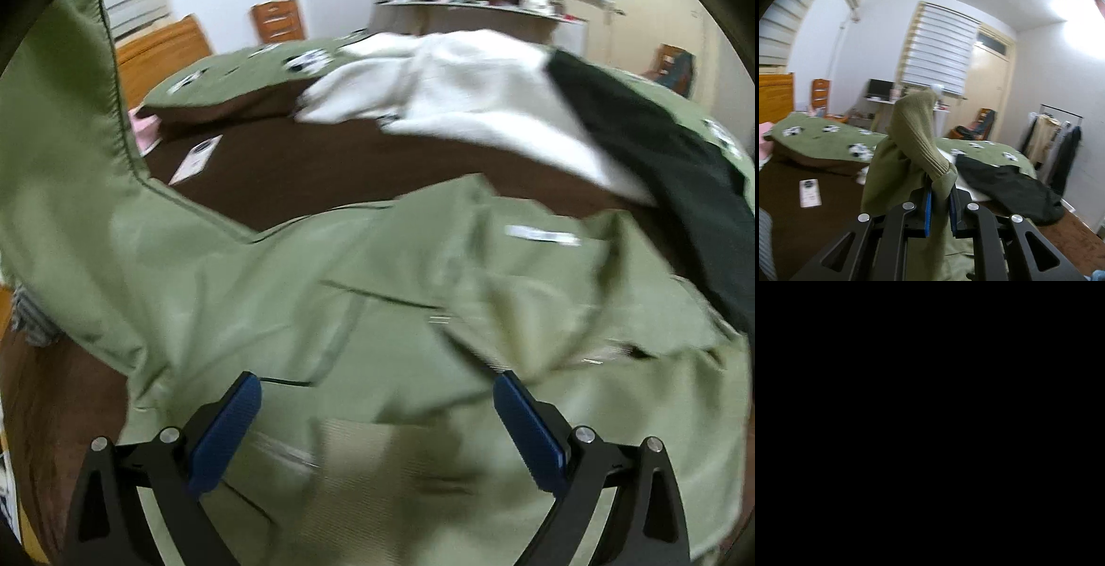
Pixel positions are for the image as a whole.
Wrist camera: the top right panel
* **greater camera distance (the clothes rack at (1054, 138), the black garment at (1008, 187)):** the clothes rack
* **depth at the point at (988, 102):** 92.4 inches
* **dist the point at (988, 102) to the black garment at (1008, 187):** 79.8 inches
